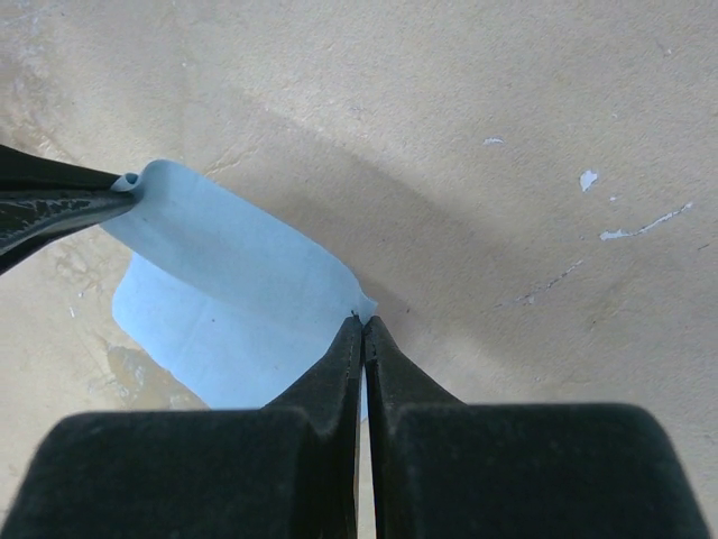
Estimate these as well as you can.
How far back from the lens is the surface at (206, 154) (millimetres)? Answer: 202 millimetres
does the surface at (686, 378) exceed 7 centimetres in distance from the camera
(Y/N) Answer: Y
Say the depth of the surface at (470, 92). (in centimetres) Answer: 16.5 centimetres
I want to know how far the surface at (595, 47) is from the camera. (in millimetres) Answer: 151 millimetres
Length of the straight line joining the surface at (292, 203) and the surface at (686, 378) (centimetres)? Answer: 16.8 centimetres
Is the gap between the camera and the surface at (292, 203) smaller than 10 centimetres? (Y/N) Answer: N
